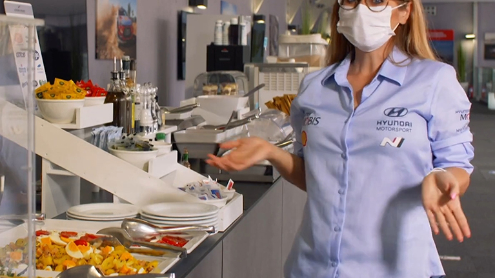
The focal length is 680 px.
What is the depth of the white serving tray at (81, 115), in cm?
273.2
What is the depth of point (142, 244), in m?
2.010
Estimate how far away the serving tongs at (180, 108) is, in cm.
407.4
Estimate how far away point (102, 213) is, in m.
2.367
